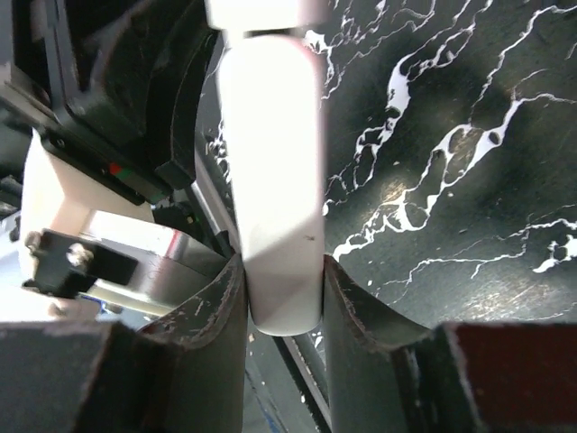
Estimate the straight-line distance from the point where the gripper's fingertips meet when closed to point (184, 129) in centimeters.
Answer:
7.6

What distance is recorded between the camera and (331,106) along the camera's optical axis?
25.5cm

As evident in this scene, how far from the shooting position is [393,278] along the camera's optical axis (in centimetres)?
23.9

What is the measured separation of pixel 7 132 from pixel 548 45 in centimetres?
23.6

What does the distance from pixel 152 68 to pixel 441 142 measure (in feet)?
0.52

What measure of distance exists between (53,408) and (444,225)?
21.4 centimetres

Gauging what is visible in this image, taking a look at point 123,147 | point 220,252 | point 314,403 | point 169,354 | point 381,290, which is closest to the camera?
point 169,354

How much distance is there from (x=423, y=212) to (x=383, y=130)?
5.9 centimetres

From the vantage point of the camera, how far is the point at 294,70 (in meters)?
0.10

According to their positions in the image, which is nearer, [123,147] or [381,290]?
[123,147]

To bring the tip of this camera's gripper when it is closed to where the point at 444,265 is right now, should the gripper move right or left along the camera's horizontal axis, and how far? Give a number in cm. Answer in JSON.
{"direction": "right", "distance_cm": 9.5}

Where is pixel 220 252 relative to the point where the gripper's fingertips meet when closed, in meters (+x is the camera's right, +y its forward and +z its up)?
(-0.072, 0.215, -0.013)

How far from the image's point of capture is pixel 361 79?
9.28 inches

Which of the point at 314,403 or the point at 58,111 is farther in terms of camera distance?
the point at 314,403

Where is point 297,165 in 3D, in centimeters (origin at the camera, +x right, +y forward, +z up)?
(0.2, 11.3, 1.7)

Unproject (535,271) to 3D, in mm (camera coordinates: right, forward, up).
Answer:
(127, 183, -27)

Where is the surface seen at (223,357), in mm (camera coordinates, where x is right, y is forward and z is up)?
(-17, 85, -33)

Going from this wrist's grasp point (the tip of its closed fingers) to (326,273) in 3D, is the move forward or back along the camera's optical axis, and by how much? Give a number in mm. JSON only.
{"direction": "back", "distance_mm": 23}

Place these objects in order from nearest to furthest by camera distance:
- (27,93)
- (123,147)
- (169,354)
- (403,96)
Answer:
1. (169,354)
2. (27,93)
3. (123,147)
4. (403,96)

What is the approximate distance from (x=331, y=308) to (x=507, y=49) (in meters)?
0.16

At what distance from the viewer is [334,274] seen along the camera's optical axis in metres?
0.12

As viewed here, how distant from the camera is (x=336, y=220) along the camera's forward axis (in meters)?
0.26

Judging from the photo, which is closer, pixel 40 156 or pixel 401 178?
pixel 40 156

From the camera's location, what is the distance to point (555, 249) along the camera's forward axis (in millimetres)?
176

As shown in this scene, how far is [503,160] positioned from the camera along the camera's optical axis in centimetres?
18.6

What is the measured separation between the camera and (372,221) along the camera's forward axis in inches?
9.61

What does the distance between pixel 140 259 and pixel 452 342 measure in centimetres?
8.8
